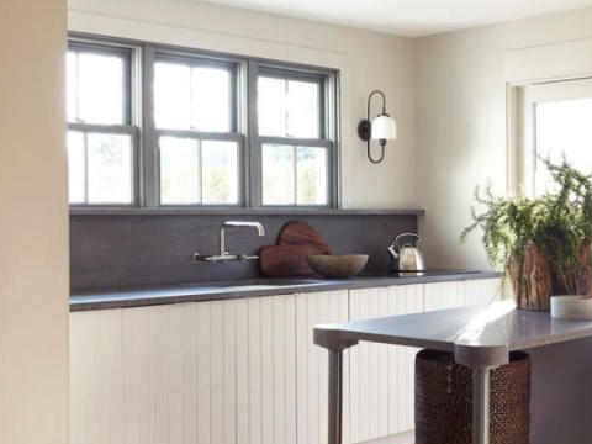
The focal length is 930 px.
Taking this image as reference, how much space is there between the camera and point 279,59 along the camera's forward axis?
536 centimetres

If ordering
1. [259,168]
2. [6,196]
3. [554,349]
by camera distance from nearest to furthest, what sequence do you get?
[6,196]
[554,349]
[259,168]

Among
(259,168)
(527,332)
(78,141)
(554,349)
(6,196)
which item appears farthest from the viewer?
(259,168)

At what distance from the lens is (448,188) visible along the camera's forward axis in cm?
608

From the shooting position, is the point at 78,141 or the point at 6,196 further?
the point at 78,141

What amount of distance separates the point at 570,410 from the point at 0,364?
2.26m

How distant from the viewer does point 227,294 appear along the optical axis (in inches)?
160

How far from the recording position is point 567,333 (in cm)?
299

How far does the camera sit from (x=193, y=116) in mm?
4986

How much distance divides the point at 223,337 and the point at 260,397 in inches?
14.7

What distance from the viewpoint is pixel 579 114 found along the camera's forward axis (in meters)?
5.64

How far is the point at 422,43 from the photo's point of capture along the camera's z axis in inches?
245

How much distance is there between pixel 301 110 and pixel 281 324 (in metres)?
1.73

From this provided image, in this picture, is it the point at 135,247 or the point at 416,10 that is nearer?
the point at 135,247

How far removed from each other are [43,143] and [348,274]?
2.85 metres

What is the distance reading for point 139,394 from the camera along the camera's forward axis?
371 cm

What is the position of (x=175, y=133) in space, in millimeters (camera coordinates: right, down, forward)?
(-627, -459, 4833)

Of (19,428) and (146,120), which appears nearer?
(19,428)

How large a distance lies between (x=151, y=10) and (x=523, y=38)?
7.57ft

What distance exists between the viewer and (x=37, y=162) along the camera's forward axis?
247 cm

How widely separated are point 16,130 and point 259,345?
2.05 metres

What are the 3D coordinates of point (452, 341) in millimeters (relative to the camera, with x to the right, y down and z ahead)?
(453, 350, 2773)

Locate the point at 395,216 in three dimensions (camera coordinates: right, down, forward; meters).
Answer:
(0.63, -0.03, 6.11)
